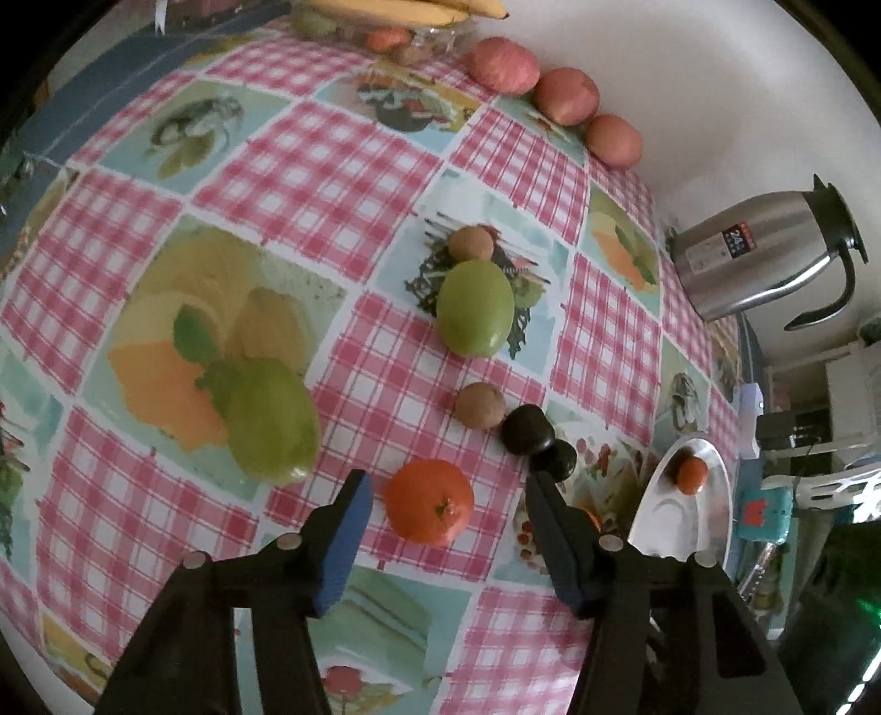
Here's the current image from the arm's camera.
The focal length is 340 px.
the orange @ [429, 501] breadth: 3.9 centimetres
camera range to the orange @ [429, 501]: 13.1 centimetres
